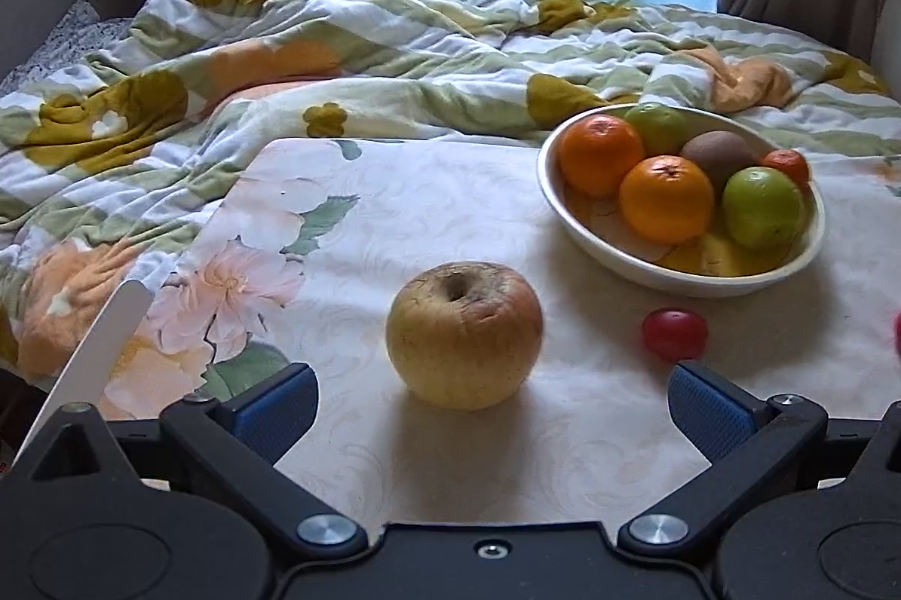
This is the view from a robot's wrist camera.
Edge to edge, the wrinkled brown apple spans 0.07 m.
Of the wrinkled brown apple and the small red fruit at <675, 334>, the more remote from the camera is the small red fruit.
